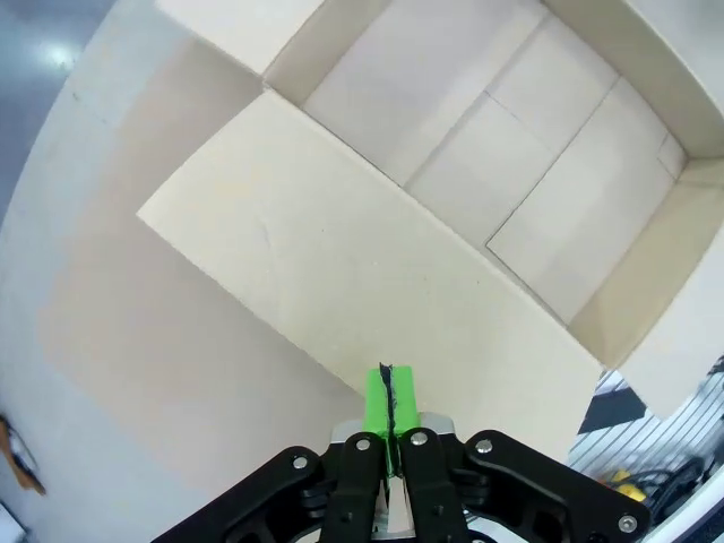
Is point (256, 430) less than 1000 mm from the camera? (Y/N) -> Y
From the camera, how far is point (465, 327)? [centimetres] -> The camera is 26.2 cm from point (465, 327).
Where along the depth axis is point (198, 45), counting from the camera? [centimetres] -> I'd say 36.1 cm.
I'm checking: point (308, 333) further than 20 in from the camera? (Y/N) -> N
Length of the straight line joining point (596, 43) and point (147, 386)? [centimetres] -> That's roughly 63.3 cm.
